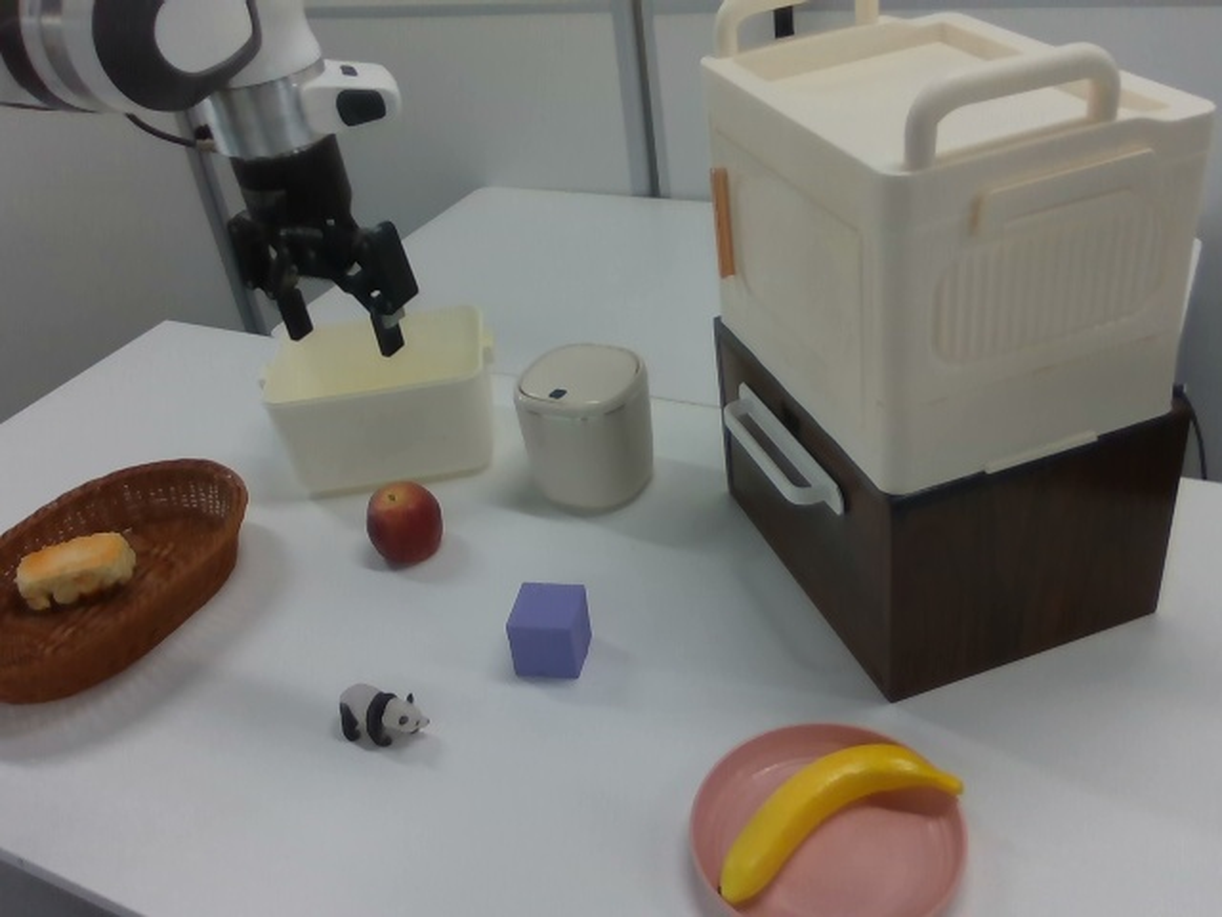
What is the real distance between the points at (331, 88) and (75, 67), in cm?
16.4
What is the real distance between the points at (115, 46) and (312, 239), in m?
0.215
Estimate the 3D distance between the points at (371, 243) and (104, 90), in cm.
20.0
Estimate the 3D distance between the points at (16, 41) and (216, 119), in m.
0.127
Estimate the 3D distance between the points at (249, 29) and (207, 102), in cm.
7.9
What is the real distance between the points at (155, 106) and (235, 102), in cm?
8.0
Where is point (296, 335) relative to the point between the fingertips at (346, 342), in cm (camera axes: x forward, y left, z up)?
1.1, 4.2, 0.7
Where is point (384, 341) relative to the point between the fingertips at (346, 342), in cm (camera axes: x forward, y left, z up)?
-3.7, -3.7, -0.2
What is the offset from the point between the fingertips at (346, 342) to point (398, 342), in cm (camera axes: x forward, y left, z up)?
-3.4, -4.7, -0.3
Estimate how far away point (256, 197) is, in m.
0.801
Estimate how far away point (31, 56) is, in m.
0.672
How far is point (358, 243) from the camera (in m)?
0.829
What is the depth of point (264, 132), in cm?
76.3
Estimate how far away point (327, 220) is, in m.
0.816
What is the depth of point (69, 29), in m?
0.647
